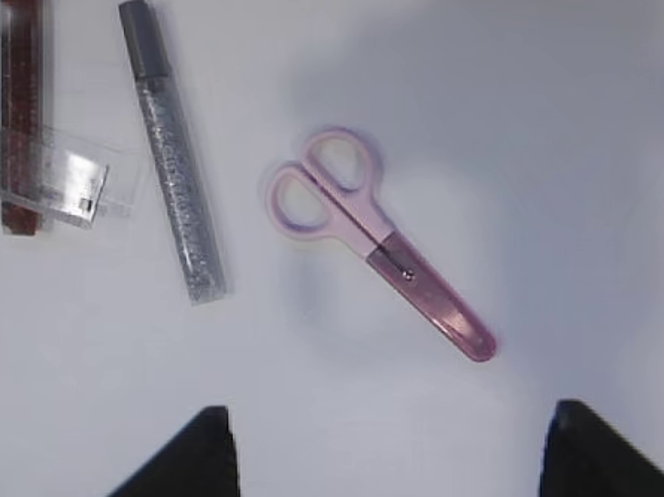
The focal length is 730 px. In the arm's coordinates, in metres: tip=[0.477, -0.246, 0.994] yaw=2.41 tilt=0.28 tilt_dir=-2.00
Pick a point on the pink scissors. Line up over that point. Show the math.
Pink scissors: pixel (378, 242)
Going straight down, the gripper lands at: (417, 255)
Offset right in the picture ≈ -0.017 m
Offset up in the picture ≈ 0.006 m
Picture right, in the arm's axes = (cos(yaw), sin(yaw)) = (cos(2.41), sin(2.41)) = (-0.744, 0.668)
Picture up, in the arm's axes = (-sin(yaw), cos(yaw)) = (-0.668, -0.744)
Move = offset right × picture right + offset up × picture up = -0.017 × (-0.744, 0.668) + 0.006 × (-0.668, -0.744) = (0.009, -0.016) m
Goal = tip + move = (0.477, -0.246) + (0.009, -0.016) = (0.486, -0.262) m
Distance to move = √(0.009² + (-0.016)²) = 0.018 m
Lined up already (within 0.02 m)? 0.018 < 0.02, so yes
